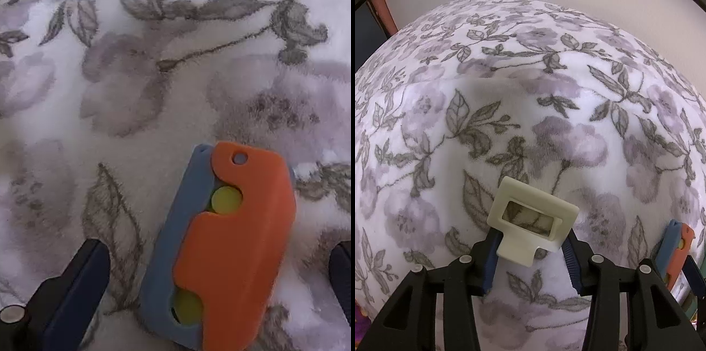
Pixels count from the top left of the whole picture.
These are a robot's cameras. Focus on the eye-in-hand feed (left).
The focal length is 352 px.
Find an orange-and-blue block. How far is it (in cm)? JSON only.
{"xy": [224, 251], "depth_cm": 10.5}
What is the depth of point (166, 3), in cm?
18.3
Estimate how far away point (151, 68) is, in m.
0.165
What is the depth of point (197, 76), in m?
0.159
